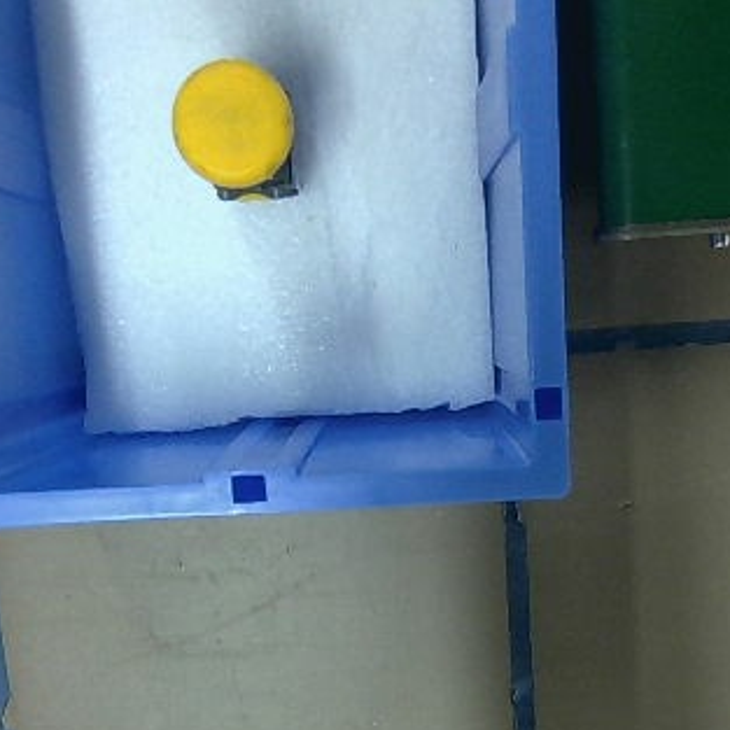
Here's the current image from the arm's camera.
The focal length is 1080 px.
Input: For the yellow cap, is its width over 2 centimetres?
Output: yes
Input: Depth reading at the yellow cap?
Output: 34.3 centimetres
